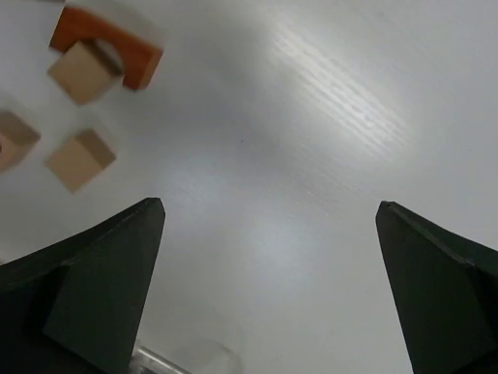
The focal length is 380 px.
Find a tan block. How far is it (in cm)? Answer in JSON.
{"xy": [85, 73], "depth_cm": 24.6}
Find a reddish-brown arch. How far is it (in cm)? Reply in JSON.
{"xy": [78, 25], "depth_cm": 24.3}
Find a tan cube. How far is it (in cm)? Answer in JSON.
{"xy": [1, 139], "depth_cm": 26.3}
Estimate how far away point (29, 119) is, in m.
0.281
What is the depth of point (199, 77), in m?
0.280
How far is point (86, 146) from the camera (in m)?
0.270
